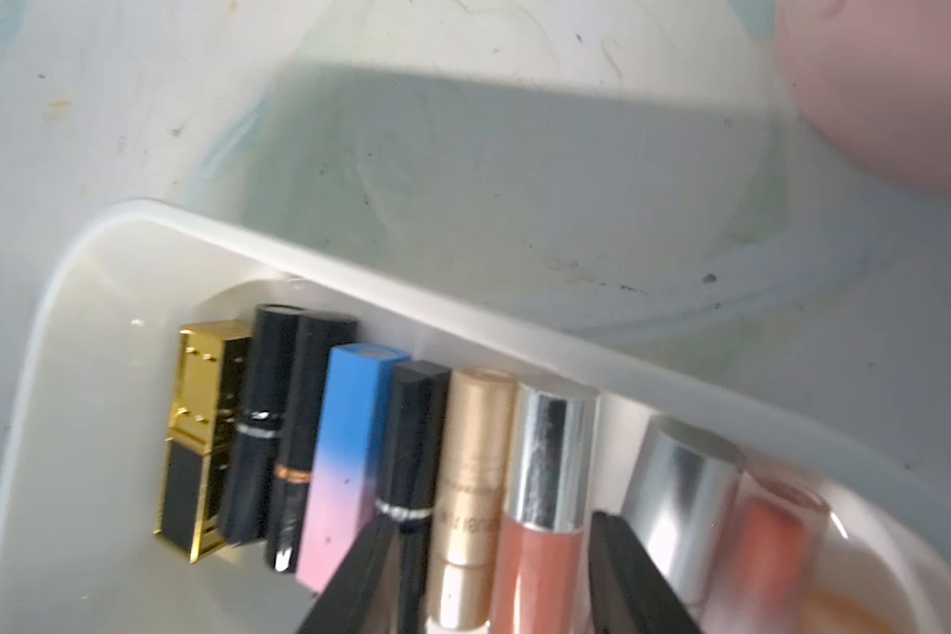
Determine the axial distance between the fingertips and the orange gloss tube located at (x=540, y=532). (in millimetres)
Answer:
The remaining forward travel before the fingers are even with the orange gloss tube located at (x=540, y=532) is 27 millimetres.
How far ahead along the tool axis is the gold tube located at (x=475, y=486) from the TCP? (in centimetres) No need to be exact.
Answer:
Looking down the gripper's axis, the fingertips are behind the gold tube located at (x=475, y=486) by 4 centimetres.
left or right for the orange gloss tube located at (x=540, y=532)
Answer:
For alignment with the orange gloss tube located at (x=540, y=532), the direction of travel is right.
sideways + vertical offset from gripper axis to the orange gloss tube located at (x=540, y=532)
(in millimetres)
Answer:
Aligning the claw with the orange gloss tube located at (x=540, y=532) in the gripper frame takes 15 millimetres to the right and 35 millimetres down.
